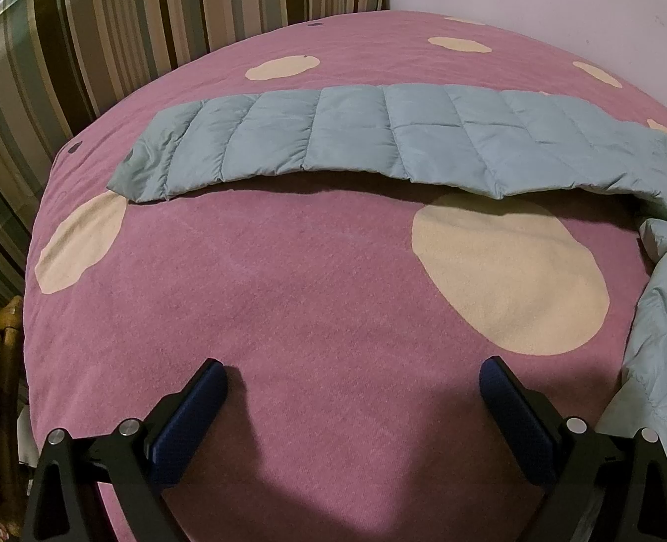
Which is at a greater distance from the camera, the point at (155,68) or the point at (334,536)?
The point at (155,68).

What is the Euclidean distance between the point at (330,196) and the point at (599,417) (inches)? Write numbers in words.
Six inches.

Relative to the camera, is the point at (368,120) farther off than the point at (167,366)?
Yep.

Which of the point at (199,460) and the point at (330,196) is at the greater distance from the camera?
The point at (330,196).

Can you estimate how far the point at (368,120) is from the point at (167,366) (inches)? Write numbers in words.
Seven inches.

Where along the depth axis is the point at (599,417), counting from the camera (inches)? Write numbers in words.
Three inches.

